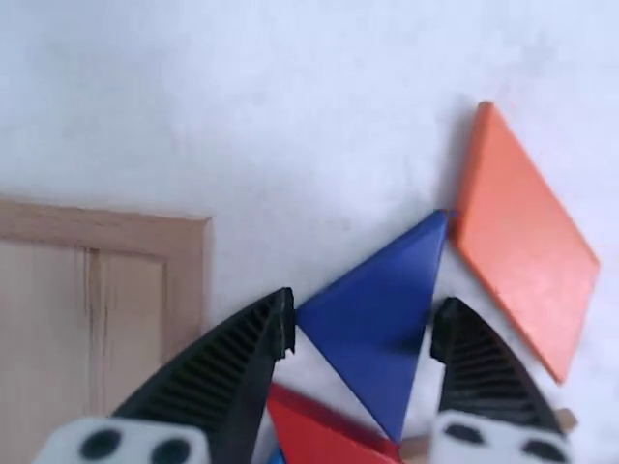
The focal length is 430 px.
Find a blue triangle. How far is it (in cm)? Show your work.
Location: (366, 321)
Edges: (308, 300), (424, 327)
Size in the image = sqrt((424 - 308)**2 + (327 - 300)**2) = 119 px
Real size ~ 3.1 cm
Distance from the camera = focal length * real size / size in the image = 430 * 3.1 / 119 = 11.2 cm
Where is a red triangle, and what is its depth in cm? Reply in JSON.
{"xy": [314, 435], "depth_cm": 12.3}
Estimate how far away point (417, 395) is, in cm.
12.6
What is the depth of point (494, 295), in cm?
11.1
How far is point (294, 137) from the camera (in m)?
0.106
